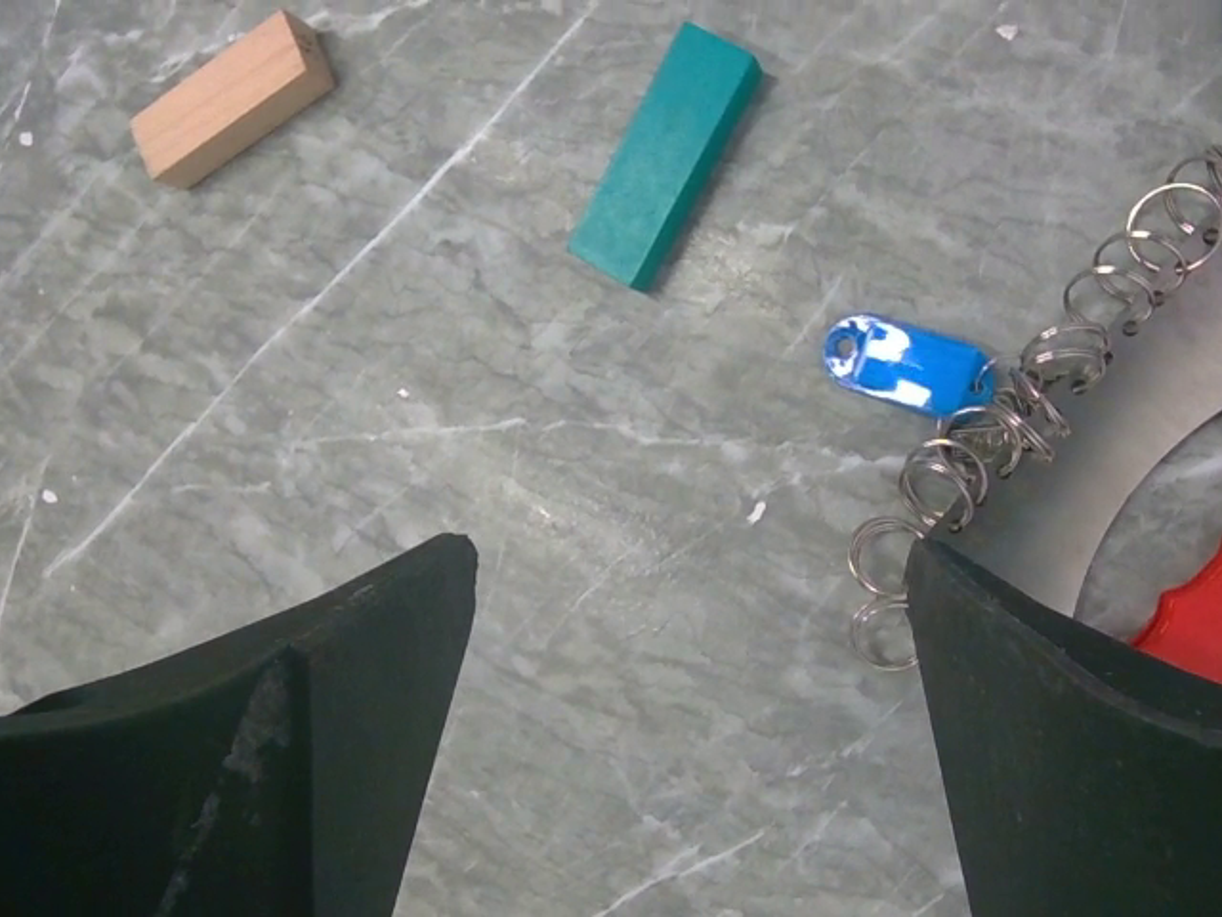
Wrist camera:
1. What's the blue-tagged key located at (896,362)'s width in inches?
Approx. 0.9 in
2. Sanity check: how long is the blue-tagged key located at (896,362) really in inches?
Approx. 2.0 in
